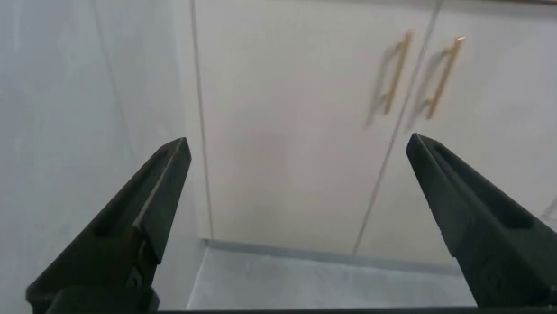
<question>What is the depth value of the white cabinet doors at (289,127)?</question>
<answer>60.0cm</answer>
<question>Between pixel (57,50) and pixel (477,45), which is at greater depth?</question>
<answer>pixel (477,45)</answer>
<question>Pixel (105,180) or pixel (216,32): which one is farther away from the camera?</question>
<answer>pixel (216,32)</answer>
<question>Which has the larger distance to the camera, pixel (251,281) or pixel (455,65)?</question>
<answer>pixel (251,281)</answer>
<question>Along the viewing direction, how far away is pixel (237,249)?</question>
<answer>90.0cm</answer>
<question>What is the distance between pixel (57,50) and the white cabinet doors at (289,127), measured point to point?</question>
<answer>40.6cm</answer>
